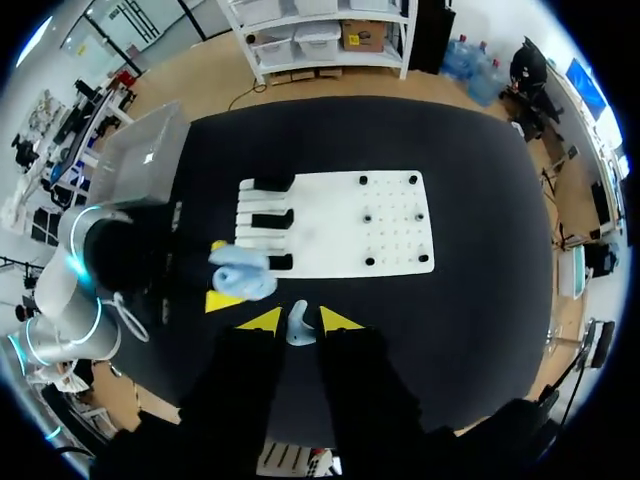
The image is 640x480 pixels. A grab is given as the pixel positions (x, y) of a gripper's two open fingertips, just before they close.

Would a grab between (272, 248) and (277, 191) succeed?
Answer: No

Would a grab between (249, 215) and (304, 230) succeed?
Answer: Yes

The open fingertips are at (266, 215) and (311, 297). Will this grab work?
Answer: No

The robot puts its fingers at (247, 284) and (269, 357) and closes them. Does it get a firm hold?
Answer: No

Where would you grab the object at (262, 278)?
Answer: [[231, 240], [250, 312]]

